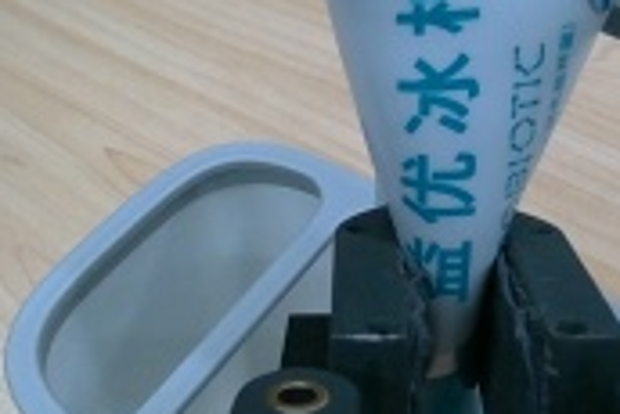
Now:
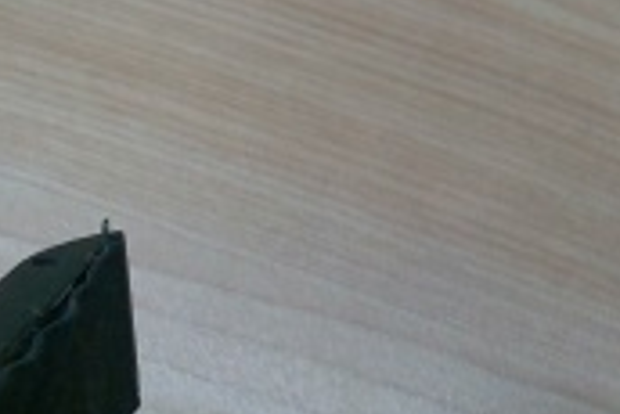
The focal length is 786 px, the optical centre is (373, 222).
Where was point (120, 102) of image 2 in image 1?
out of view
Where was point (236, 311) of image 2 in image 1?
out of view
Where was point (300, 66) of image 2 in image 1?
out of view
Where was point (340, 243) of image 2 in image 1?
out of view
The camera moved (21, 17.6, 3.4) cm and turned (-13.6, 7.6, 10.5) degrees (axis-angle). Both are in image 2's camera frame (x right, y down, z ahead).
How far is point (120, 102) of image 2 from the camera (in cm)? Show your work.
Same point in image 1: out of view, so can't triangulate
Depth by eye ≈ 16.1 cm
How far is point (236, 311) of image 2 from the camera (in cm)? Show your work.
Same point in image 1: out of view, so can't triangulate
Depth by eye ≈ 14.3 cm
